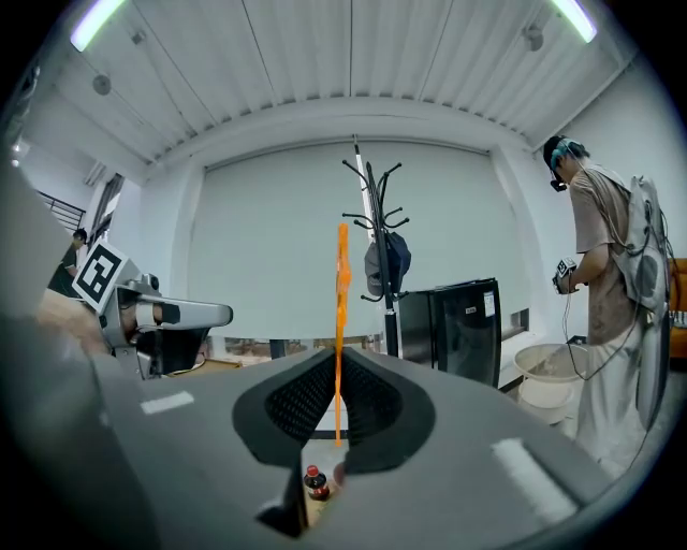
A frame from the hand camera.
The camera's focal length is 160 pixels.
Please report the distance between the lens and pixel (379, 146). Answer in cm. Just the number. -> 133.3
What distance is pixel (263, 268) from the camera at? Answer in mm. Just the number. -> 1175
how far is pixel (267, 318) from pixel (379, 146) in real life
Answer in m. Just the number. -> 1.815
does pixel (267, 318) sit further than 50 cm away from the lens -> Yes
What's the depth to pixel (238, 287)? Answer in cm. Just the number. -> 115.4
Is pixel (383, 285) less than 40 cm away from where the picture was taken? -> No
